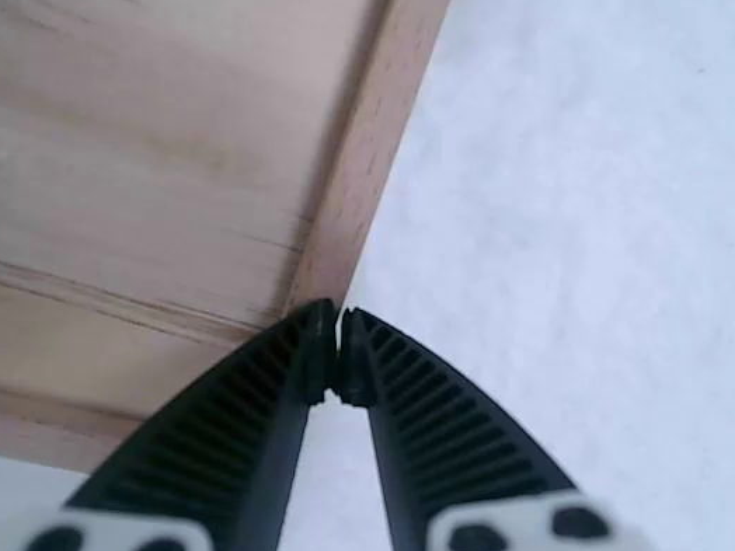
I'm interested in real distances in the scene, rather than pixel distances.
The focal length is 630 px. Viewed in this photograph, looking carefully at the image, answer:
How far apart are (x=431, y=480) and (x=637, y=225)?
0.244 ft

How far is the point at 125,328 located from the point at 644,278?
10.8 centimetres

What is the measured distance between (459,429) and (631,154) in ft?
0.226

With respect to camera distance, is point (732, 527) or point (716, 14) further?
point (732, 527)

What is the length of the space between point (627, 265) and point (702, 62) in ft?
0.140

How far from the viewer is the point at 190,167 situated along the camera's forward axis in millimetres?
121

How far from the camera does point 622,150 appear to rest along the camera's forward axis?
126mm

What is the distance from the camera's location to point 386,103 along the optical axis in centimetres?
11.9

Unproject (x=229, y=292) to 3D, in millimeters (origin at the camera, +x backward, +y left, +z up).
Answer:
(-129, 28, -3)

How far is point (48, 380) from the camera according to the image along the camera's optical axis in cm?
13.2

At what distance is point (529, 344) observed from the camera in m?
0.135

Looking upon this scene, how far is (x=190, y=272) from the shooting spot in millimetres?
127

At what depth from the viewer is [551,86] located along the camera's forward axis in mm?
121

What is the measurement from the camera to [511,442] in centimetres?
9.3

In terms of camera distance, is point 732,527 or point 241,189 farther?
point 732,527

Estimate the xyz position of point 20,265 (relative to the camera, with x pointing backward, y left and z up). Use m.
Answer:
(-0.125, 0.067, 0.002)

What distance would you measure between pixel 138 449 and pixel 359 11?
0.083 metres

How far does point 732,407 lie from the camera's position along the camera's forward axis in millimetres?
143

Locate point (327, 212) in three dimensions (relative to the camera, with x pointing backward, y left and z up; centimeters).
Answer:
(-12.4, 0.8, 1.2)

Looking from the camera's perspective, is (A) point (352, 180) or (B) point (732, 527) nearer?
(A) point (352, 180)

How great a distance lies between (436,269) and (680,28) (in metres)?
0.067
